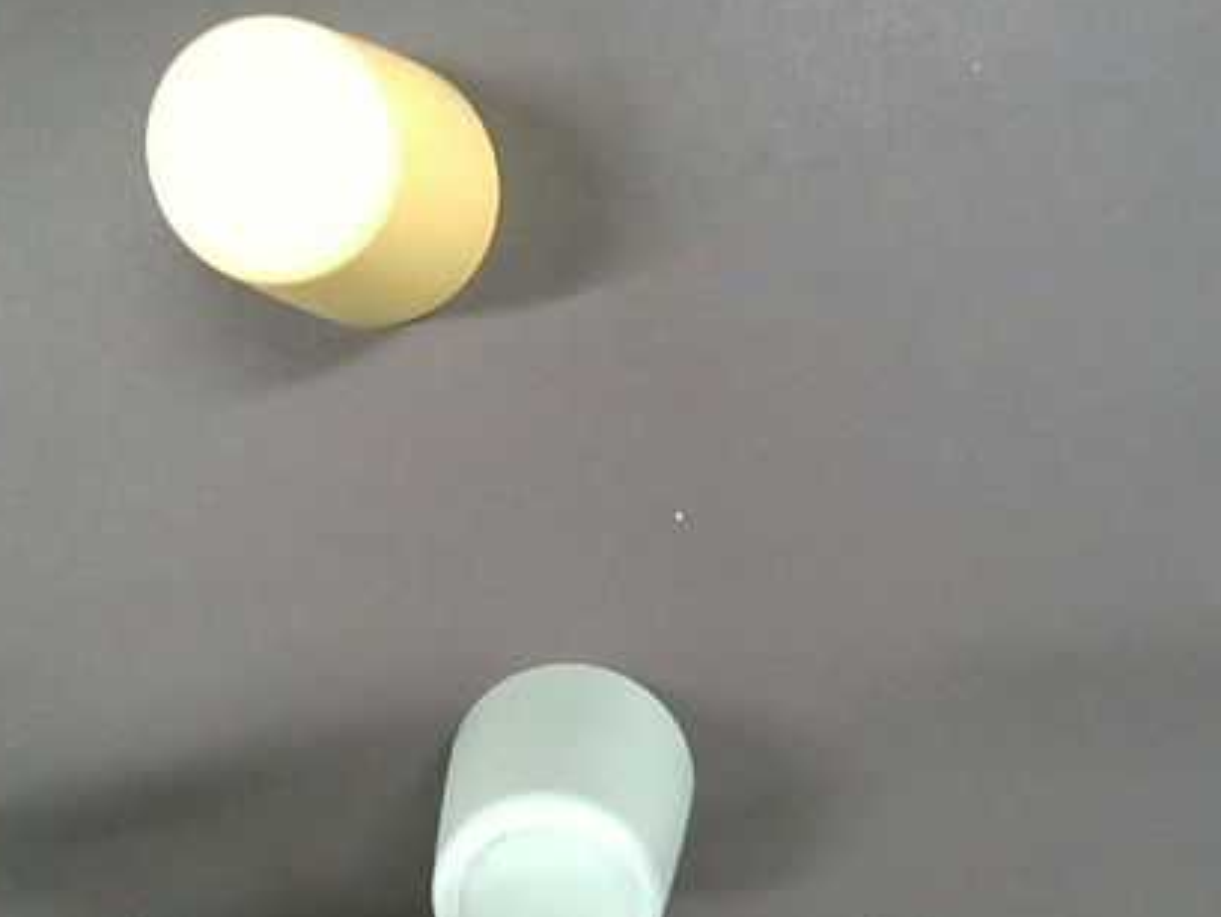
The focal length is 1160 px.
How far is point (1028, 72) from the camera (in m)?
0.314
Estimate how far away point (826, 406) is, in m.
0.335
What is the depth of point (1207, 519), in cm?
33.7
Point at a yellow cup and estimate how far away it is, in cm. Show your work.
Pixel: (323, 168)
Edges: (271, 296), (372, 44)
Apparent size = √((372 - 271)² + (296 - 44)²) = 271 px
Real size ≈ 5.9 cm
Depth = focal length · real size / apparent size = 1160 · 5.9 / 271 = 25.3 cm
